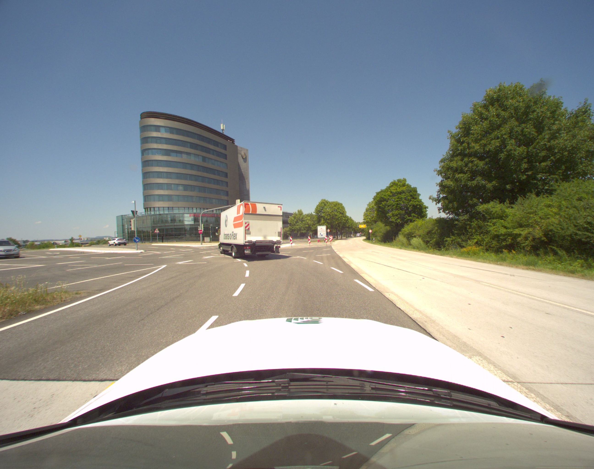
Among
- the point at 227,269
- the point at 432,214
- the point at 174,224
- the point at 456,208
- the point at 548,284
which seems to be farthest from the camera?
the point at 174,224

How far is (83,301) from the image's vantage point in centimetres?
543

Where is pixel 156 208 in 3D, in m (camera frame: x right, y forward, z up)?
(-44.32, 68.25, 7.33)

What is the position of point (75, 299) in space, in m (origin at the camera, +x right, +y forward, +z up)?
(-5.88, 5.80, -1.71)

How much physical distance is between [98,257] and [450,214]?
33228 mm

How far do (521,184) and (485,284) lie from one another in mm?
16501

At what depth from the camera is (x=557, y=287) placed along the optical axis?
250 inches

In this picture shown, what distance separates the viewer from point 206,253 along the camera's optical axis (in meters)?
20.7

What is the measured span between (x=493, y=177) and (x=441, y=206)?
21.1 feet

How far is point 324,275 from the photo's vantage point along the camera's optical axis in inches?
325

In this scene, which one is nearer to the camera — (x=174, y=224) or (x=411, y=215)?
(x=411, y=215)

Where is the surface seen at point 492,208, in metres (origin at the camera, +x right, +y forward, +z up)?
(14.05, 16.28, 1.83)

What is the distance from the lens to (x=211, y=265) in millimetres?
11929

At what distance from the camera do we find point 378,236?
185ft

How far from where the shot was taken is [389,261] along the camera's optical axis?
1267cm

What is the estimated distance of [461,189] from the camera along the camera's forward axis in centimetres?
1860

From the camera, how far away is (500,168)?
19.7 meters

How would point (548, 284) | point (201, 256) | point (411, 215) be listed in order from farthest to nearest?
point (411, 215) > point (201, 256) > point (548, 284)

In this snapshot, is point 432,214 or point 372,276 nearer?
point 372,276

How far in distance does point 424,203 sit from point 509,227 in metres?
23.6

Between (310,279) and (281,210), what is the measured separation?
735 centimetres

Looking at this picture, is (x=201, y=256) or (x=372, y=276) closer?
(x=372, y=276)

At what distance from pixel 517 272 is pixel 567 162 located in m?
13.3
